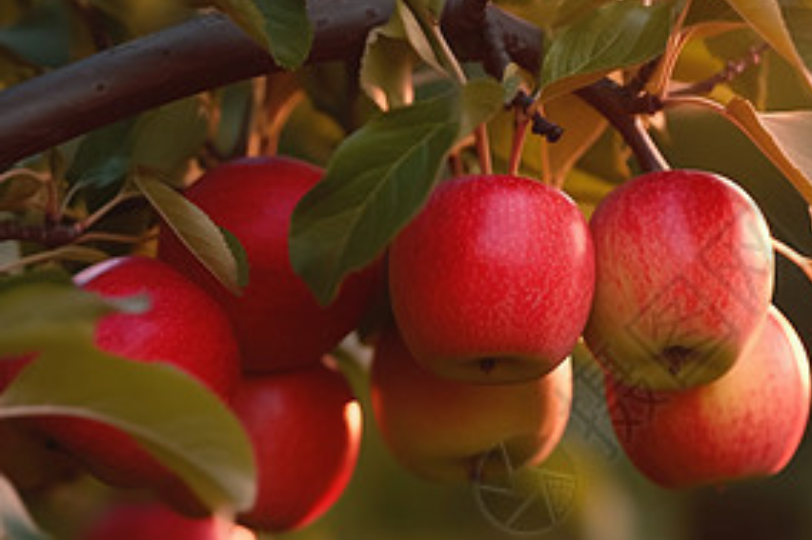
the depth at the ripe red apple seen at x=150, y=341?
approximately 0.877 metres
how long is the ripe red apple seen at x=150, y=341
approximately 0.074 metres
